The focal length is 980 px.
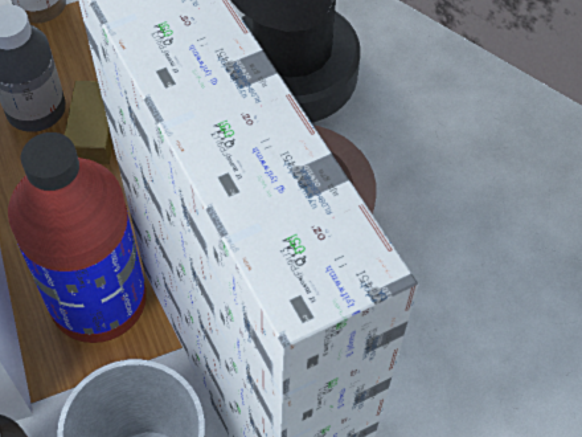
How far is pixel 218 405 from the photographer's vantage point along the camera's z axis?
1.977 feet

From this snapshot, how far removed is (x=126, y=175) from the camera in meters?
0.557

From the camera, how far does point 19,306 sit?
67.2 cm

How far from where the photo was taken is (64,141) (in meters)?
0.529

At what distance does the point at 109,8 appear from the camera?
1.394 ft

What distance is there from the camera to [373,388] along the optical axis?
44.0 cm

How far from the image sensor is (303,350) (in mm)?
358

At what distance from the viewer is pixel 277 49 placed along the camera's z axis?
0.711 metres

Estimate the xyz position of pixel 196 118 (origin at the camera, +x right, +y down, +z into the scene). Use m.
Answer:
(-0.038, -0.040, 0.396)

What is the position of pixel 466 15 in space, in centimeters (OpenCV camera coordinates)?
(18.0, -20.9, 102.4)

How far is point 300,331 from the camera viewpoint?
34.9cm
